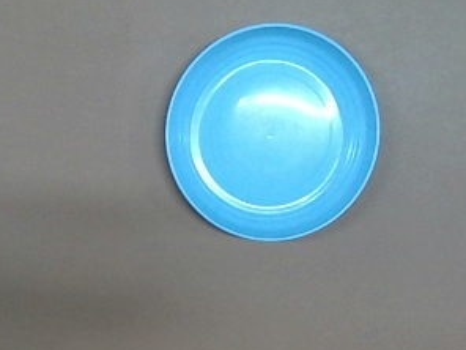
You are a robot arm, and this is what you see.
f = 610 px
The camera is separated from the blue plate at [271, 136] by 58.0 cm.
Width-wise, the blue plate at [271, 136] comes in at 19.6 cm.
